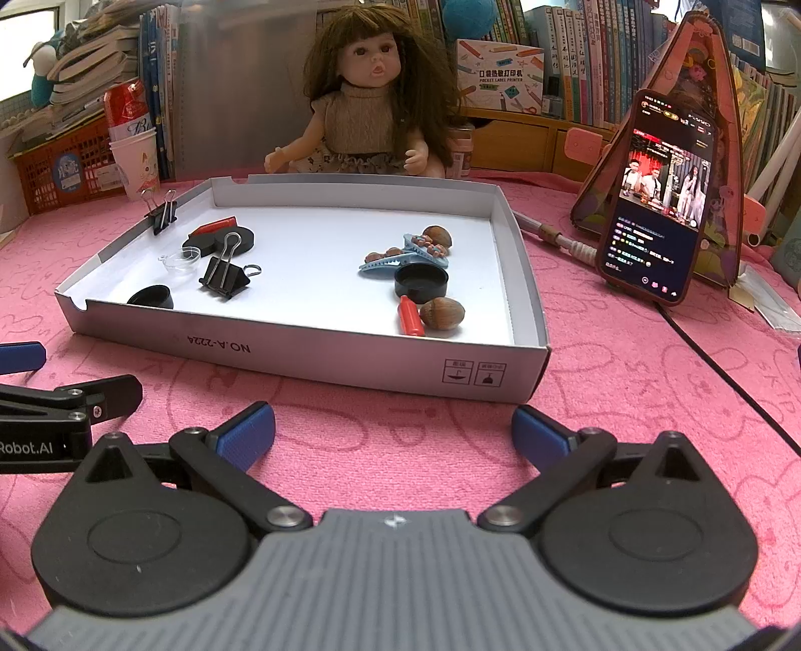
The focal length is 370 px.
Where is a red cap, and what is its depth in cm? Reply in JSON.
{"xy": [410, 314], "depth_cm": 20.5}
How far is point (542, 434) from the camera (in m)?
0.111
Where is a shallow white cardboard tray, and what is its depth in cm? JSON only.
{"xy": [309, 344], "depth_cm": 15.9}
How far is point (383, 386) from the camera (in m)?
0.169
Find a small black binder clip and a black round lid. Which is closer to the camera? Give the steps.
Small black binder clip: at (161, 210), depth ≈ 28.3 cm
Black round lid: at (420, 281), depth ≈ 23.2 cm
Depths: 23.2 < 28.3
Answer: black round lid
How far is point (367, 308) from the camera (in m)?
0.224
